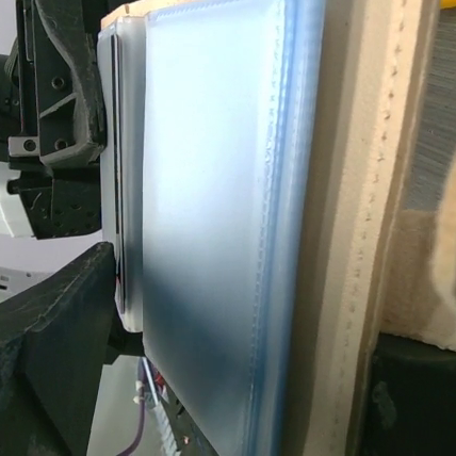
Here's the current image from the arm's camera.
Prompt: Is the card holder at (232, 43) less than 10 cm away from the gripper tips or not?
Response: Yes

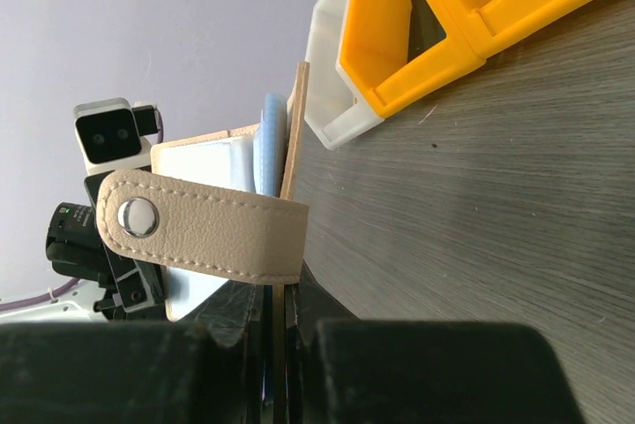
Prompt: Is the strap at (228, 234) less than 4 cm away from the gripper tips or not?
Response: No

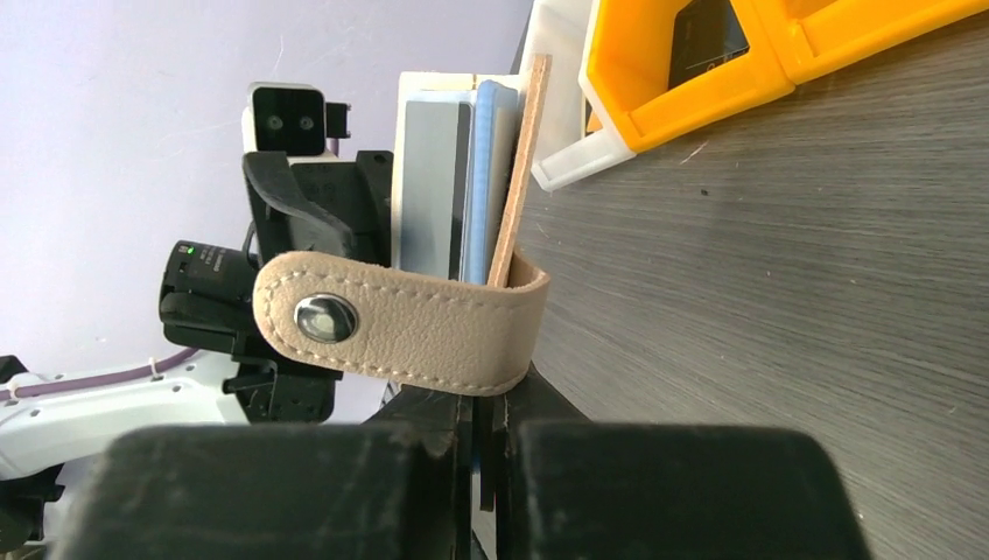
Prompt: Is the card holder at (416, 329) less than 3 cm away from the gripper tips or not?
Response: No

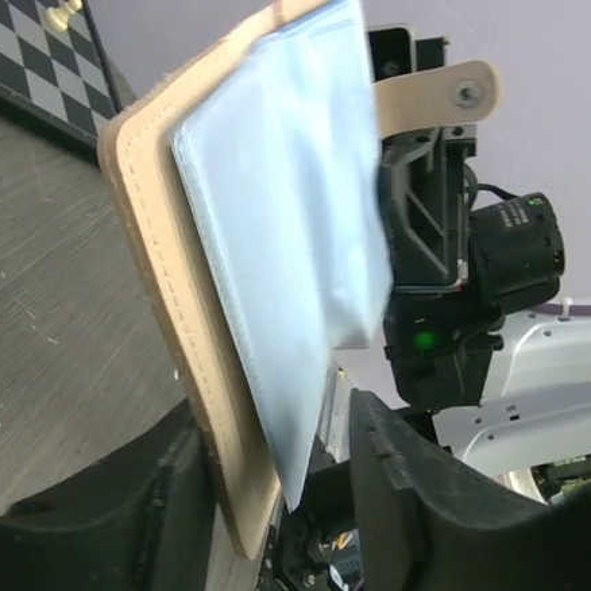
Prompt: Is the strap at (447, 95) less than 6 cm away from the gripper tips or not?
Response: No

